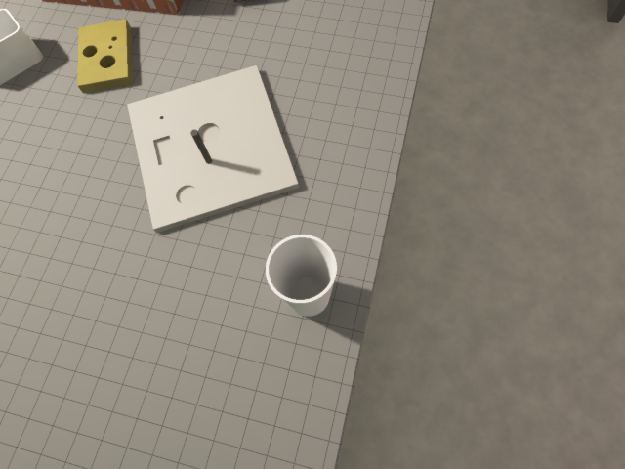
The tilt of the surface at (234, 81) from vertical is 90°.
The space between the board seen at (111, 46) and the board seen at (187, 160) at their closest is 43 millimeters.
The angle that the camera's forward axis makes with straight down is 22°.
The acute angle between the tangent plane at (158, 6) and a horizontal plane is 90°.
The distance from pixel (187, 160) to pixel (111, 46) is 245 millimeters.
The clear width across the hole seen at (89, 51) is 23 millimeters.
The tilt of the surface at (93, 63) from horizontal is 0°.
